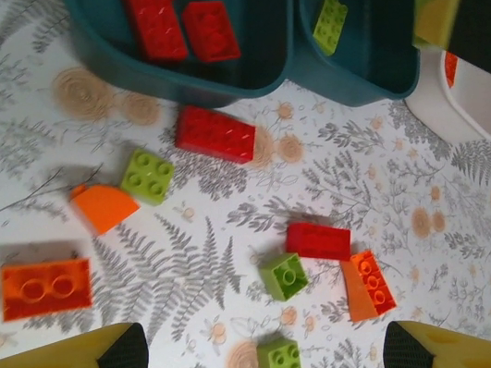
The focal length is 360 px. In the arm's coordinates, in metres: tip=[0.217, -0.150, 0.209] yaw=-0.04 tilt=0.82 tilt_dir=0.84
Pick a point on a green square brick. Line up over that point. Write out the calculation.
Green square brick: pixel (149, 173)
Going straight down, the gripper lands at: (108, 290)
Error right in the image ≈ 0.021 m
Error up in the image ≈ 0.083 m
Image right, in the arm's axes = (cos(yaw), sin(yaw)) = (cos(-0.04), sin(-0.04)) = (0.999, -0.040)
Image up, in the arm's axes = (-sin(yaw), cos(yaw)) = (0.040, 0.999)
Move = error right × image right + error up × image up = 0.021 × (0.999, -0.040) + 0.083 × (0.040, 0.999) = (0.024, 0.082) m
Goal = tip + move = (0.217, -0.150) + (0.024, 0.082) = (0.241, -0.068) m
Distance to move = √(0.024² + 0.082²) = 0.085 m
Already lined up (within 0.02 m)? 0.085 ≥ 0.02, so no
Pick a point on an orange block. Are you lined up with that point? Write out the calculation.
Orange block: pixel (44, 288)
Going straight down, the gripper lands at: (108, 290)
Error right in the image ≈ -0.041 m
Error up in the image ≈ 0.004 m
Image right, in the arm's axes = (cos(yaw), sin(yaw)) = (cos(-0.04), sin(-0.04)) = (0.999, -0.040)
Image up, in the arm's axes = (-sin(yaw), cos(yaw)) = (0.040, 0.999)
Move = error right × image right + error up × image up = -0.041 × (0.999, -0.040) + 0.004 × (0.040, 0.999) = (-0.041, 0.006) m
Goal = tip + move = (0.217, -0.150) + (-0.041, 0.006) = (0.176, -0.144) m
Distance to move = √((-0.041)² + 0.006²) = 0.041 m
Lined up (within 0.02 m)? 0.041 ≥ 0.02, so no
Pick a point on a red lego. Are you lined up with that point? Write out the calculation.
Red lego: pixel (209, 132)
Going straight down, the gripper lands at: (108, 290)
Error right in the image ≈ 0.066 m
Error up in the image ≈ 0.122 m
Image right, in the arm's axes = (cos(yaw), sin(yaw)) = (cos(-0.04), sin(-0.04)) = (0.999, -0.040)
Image up, in the arm's axes = (-sin(yaw), cos(yaw)) = (0.040, 0.999)
Move = error right × image right + error up × image up = 0.066 × (0.999, -0.040) + 0.122 × (0.040, 0.999) = (0.071, 0.119) m
Goal = tip + move = (0.217, -0.150) + (0.071, 0.119) = (0.288, -0.031) m
Distance to move = √(0.071² + 0.119²) = 0.139 m
Lined up (within 0.02 m)? 0.139 ≥ 0.02, so no
